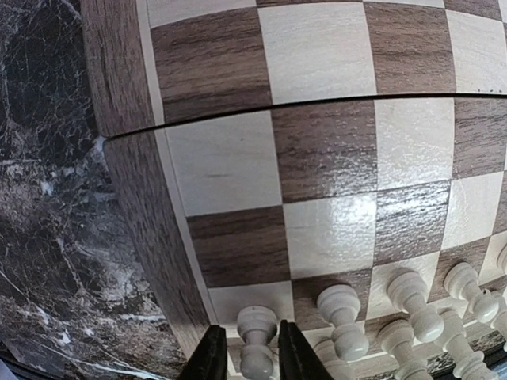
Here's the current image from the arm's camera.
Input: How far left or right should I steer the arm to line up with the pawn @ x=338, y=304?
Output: 3.0 cm right
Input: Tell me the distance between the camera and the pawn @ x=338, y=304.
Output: 8.7 cm
